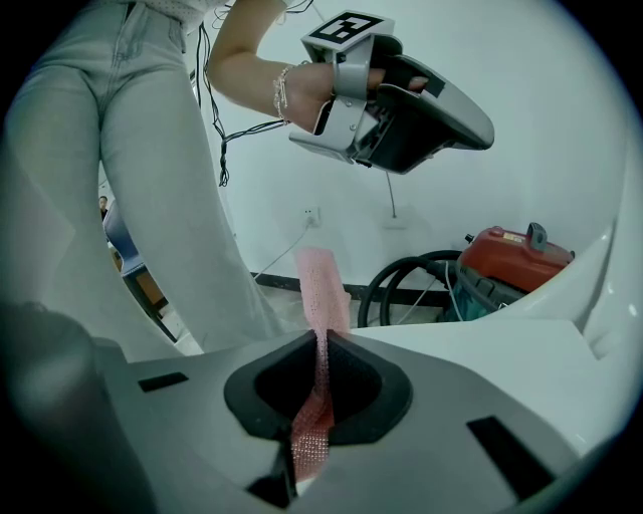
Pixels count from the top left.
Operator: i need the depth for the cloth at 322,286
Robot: About 0.117 m
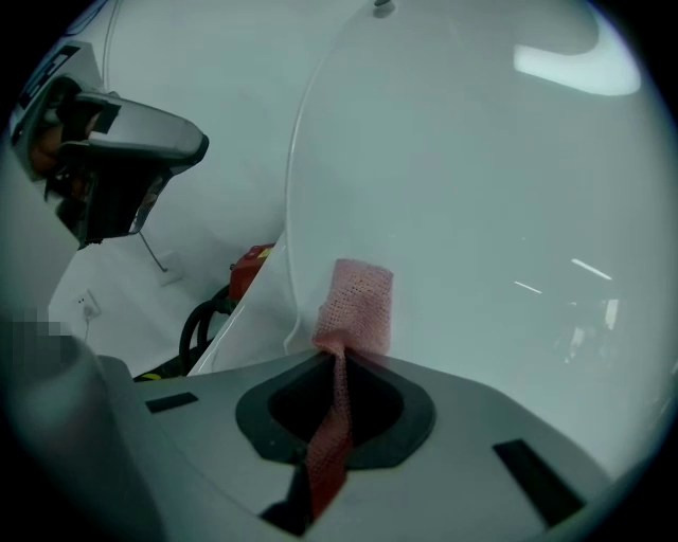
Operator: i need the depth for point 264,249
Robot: About 0.388 m
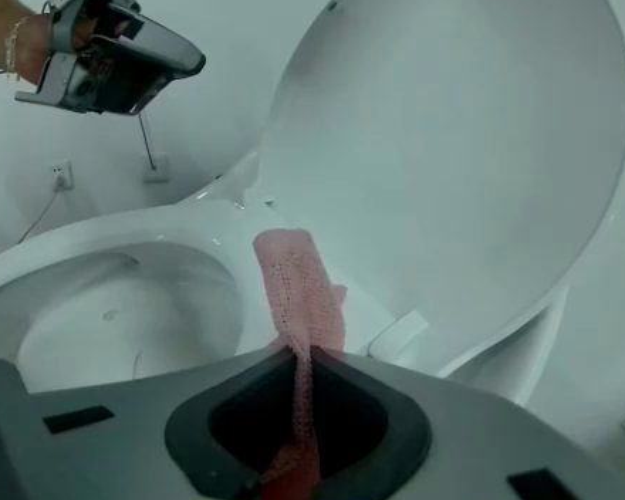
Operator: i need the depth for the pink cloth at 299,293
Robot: About 0.116 m
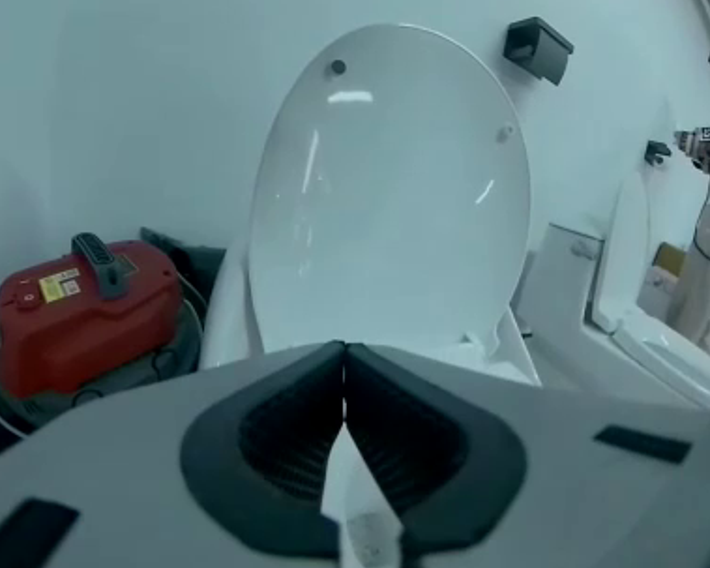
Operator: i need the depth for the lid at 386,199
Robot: About 0.296 m
